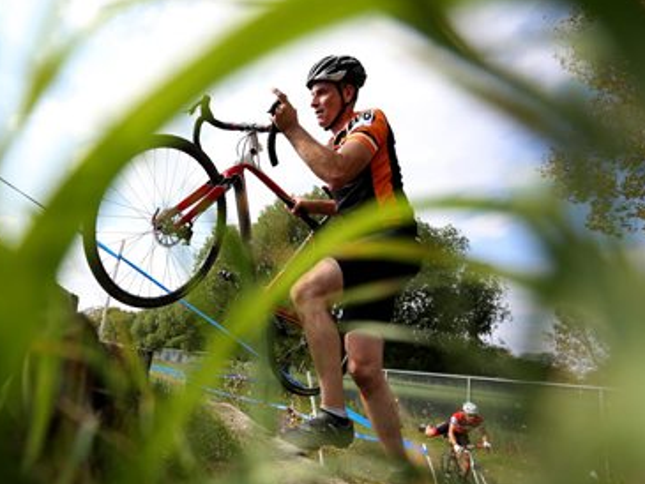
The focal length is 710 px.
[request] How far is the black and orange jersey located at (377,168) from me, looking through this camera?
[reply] Approximately 8.7 feet
